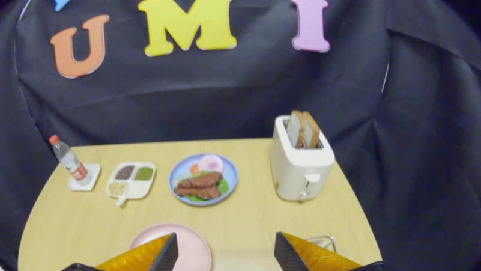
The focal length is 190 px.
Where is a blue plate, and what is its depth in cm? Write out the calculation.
Position in the image: (181, 173)
Endpoints: (169, 179), (237, 179)
Size in the image = 237 - 169 = 68 px
Real size: about 20.7 cm
Distance = focal length * real size / size in the image = 190 * 20.7 / 68 = 57.8 cm
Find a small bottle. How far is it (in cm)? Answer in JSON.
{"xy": [69, 164], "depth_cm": 46.0}
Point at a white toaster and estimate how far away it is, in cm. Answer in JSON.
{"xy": [301, 166], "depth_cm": 41.3}
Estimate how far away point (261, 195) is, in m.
0.54
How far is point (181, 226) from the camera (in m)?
0.43
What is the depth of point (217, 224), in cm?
46.3
